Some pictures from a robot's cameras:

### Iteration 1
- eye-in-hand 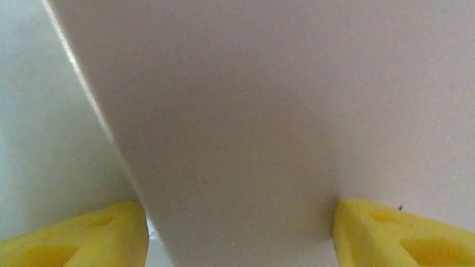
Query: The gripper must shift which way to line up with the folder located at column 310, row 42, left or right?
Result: Right

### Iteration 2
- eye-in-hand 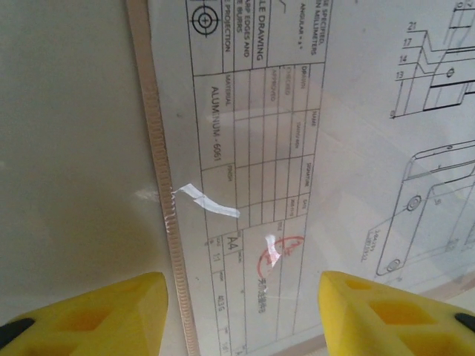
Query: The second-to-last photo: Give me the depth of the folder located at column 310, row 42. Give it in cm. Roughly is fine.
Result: 9 centimeters
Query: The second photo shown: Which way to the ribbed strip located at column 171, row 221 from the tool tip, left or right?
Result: Left
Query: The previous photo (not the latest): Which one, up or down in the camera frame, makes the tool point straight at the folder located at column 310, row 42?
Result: Up
